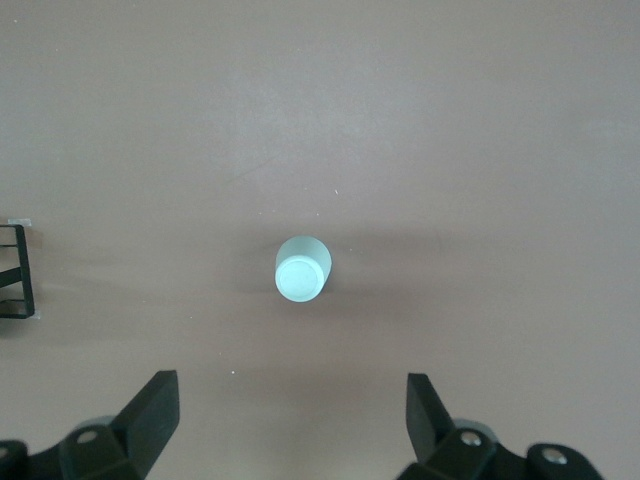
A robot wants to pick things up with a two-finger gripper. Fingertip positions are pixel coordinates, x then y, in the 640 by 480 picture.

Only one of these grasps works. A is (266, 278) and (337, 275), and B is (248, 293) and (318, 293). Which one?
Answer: A

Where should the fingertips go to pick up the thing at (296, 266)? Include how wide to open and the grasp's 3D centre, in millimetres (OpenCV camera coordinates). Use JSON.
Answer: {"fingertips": [[271, 262], [333, 275]], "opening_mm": 77, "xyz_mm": [-24, 33, 473]}

